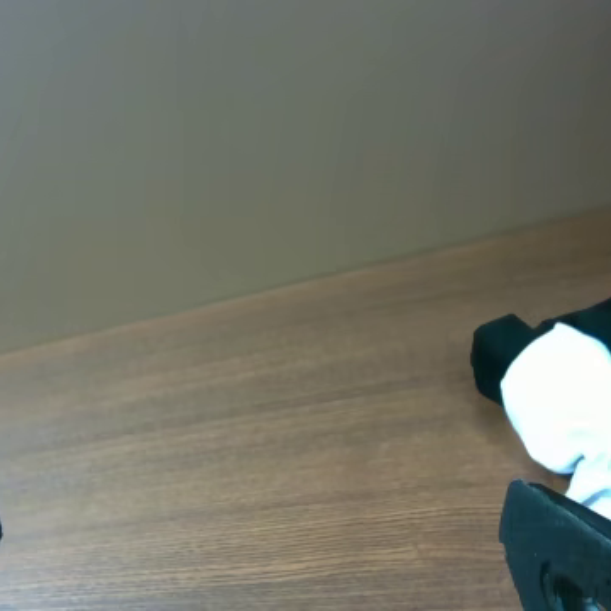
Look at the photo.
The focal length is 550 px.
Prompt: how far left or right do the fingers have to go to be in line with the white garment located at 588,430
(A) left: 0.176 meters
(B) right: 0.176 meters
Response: B

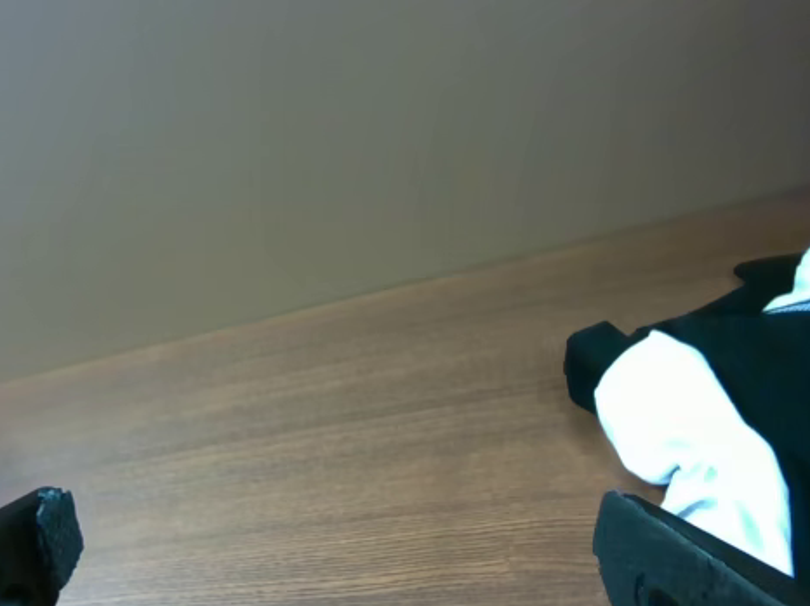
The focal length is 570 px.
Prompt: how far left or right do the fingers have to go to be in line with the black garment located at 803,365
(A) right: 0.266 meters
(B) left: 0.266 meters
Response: A

